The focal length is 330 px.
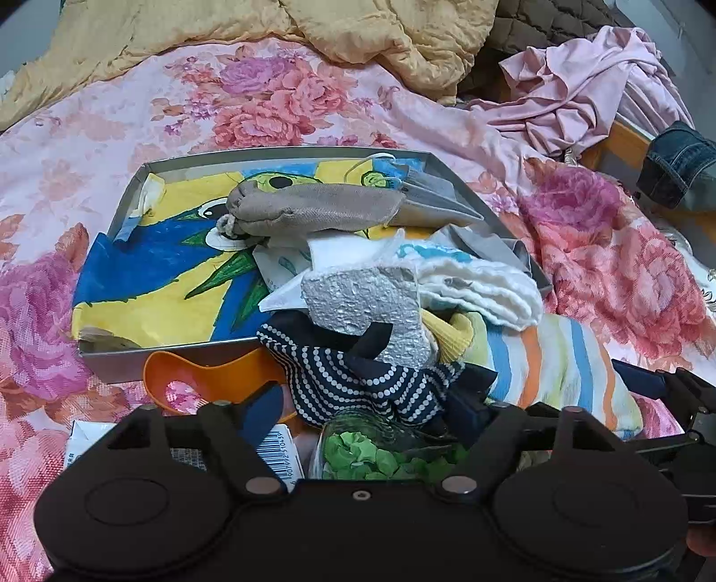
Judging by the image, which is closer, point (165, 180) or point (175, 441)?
point (175, 441)

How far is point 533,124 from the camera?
0.433 m

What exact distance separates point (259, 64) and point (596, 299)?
2.042 ft

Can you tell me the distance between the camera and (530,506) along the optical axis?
0.159ft

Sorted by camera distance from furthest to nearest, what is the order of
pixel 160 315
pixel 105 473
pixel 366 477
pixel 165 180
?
1. pixel 165 180
2. pixel 160 315
3. pixel 366 477
4. pixel 105 473

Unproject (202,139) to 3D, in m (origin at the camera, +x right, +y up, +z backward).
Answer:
(-0.213, 0.226, -0.368)

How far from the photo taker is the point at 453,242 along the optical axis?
29.9 cm

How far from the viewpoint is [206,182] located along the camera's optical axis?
316mm

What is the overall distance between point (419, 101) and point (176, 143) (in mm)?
391

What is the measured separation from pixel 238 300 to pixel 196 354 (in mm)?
75

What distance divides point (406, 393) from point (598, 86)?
0.595 m

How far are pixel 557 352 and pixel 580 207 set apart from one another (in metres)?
0.246

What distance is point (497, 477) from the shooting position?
0.062 meters

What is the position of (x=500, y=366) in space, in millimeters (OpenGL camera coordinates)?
(71, -30, -160)

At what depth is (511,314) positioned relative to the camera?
180 mm

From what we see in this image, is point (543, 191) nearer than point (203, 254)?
No

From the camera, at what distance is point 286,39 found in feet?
1.600

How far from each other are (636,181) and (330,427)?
53.8 cm

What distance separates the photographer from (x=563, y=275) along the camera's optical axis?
288mm

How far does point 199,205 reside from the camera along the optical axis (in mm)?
295

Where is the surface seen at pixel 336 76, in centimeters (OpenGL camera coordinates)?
(-4.5, 41.7, -49.6)

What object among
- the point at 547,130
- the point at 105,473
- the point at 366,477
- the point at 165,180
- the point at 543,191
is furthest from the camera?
the point at 547,130

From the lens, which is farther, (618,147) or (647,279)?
(618,147)
